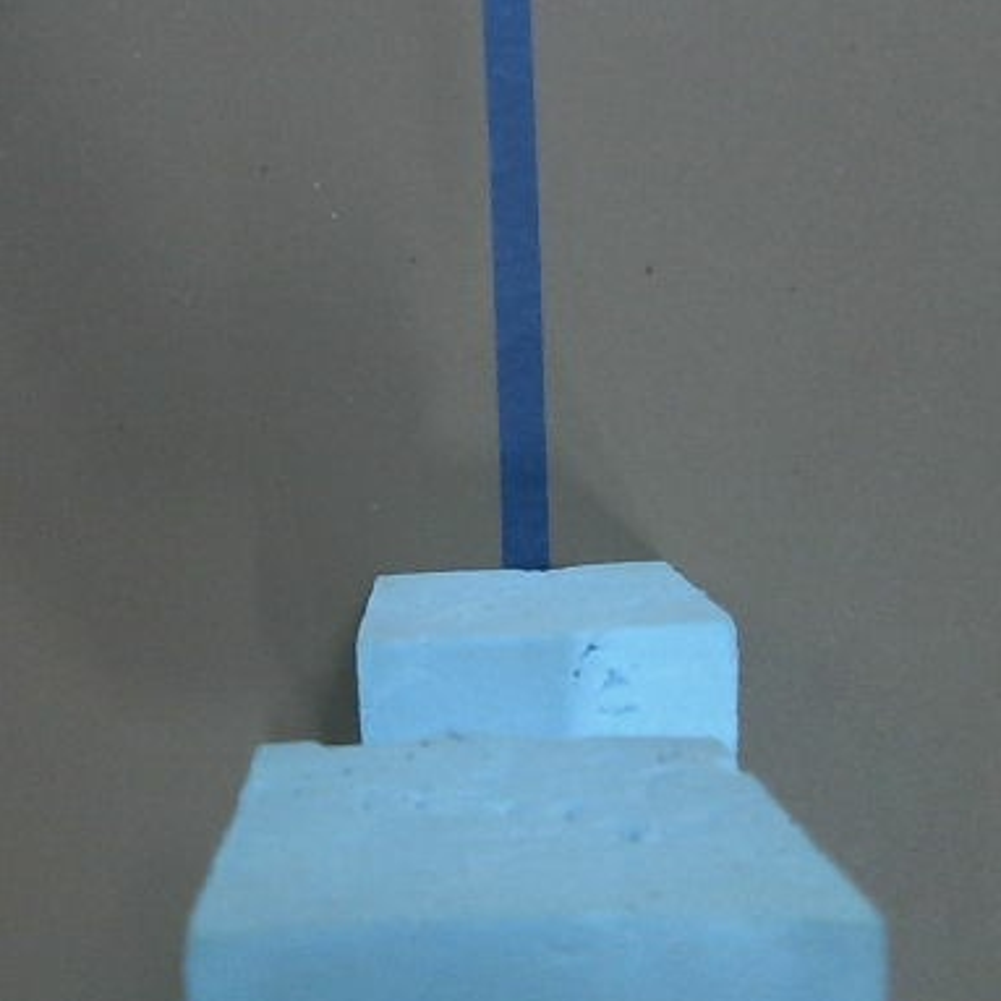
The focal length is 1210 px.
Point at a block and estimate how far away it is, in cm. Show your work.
Position in the image: (435, 889)
Opposite edges: (205, 888), (855, 888)
Size in pixels = 855 - 205 = 650 px
Physical size ≈ 6.5 cm
Depth = focal length × physical size / size in pixels = 1210 × 6.5 / 650 = 12.1 cm
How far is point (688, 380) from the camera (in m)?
0.254
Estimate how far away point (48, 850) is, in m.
0.261
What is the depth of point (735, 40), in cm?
24.9
